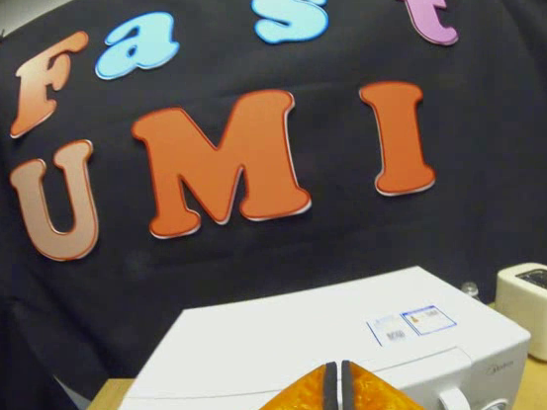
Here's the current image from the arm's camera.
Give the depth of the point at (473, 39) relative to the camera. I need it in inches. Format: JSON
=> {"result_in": 24.9}
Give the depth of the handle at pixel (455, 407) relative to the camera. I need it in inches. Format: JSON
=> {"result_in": 6.0}
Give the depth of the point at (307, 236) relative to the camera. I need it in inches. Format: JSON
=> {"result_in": 26.6}
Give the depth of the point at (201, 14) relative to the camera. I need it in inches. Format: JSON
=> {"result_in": 25.2}
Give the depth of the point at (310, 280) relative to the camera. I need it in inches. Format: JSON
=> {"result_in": 26.9}
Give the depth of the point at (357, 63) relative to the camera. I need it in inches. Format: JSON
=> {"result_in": 25.6}
